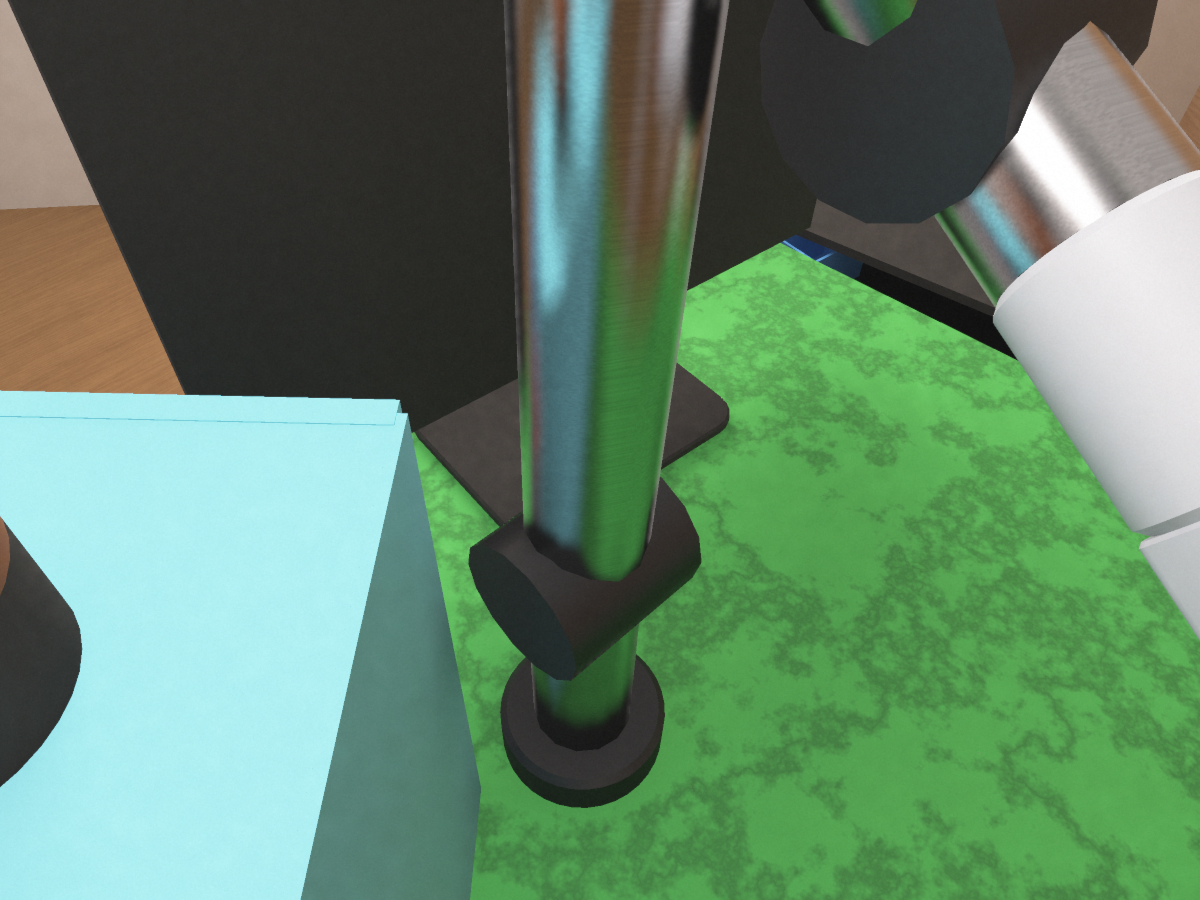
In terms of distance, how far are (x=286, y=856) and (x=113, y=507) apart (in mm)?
122

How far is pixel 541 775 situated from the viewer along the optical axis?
1.618 ft

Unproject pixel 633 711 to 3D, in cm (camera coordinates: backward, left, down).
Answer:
(-51.7, -2.0, 15.3)

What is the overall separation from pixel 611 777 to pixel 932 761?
0.201 meters

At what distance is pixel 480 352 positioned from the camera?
0.596m

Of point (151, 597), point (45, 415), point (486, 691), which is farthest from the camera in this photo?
point (486, 691)

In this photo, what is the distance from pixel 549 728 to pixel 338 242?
29.0 cm

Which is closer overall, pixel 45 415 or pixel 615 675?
pixel 45 415

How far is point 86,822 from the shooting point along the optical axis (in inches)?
7.85

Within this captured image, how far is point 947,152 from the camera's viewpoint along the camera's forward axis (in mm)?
222

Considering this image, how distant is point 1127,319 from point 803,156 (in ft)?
0.324

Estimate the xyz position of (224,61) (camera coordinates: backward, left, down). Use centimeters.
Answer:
(-38.0, 16.2, -16.7)

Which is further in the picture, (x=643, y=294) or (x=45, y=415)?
(x=45, y=415)

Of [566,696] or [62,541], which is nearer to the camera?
[62,541]

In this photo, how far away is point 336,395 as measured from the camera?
535 millimetres

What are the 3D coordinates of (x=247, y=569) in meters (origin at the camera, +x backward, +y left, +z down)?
(-0.246, 0.098, 0.033)

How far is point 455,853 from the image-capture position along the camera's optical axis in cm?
42.0

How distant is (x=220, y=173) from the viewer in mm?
408

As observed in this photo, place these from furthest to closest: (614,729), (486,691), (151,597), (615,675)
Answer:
(486,691) → (614,729) → (615,675) → (151,597)

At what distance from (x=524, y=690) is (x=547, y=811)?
0.069 meters

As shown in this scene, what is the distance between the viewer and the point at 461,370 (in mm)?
594

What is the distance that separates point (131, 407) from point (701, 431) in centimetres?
48.0

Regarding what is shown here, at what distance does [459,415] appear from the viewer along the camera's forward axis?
0.712 meters
